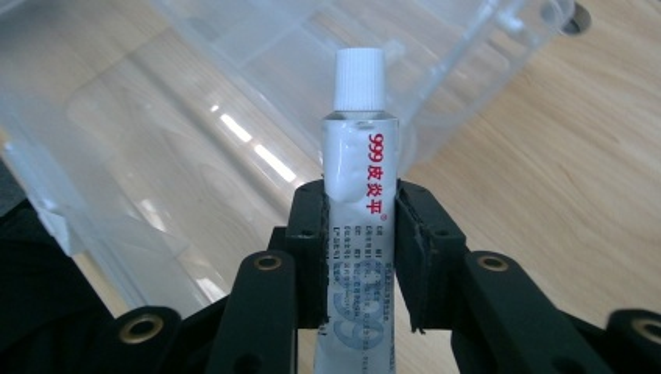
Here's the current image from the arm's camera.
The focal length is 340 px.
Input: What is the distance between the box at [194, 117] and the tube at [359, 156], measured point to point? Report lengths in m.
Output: ~0.284 metres
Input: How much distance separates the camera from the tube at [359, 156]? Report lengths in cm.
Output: ~9.2 centimetres
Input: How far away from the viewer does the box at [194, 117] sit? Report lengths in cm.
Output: ~33.1 centimetres
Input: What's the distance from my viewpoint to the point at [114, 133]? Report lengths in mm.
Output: ~326 millimetres
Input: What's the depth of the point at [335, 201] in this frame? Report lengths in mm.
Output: ~94 millimetres
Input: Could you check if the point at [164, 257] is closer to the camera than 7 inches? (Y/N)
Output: N
